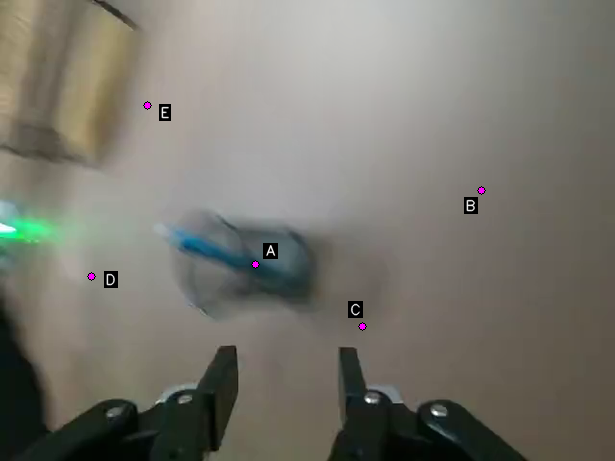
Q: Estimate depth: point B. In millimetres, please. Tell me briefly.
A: Somewhere near 280 millimeters.
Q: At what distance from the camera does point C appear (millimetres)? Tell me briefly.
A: Estimated at 338 millimeters.
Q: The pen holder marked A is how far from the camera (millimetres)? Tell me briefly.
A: It's 377 millimeters away.
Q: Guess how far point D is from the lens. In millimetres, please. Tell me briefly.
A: Its depth is about 719 millimeters.
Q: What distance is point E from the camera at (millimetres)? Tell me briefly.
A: Depth: 614 millimeters.
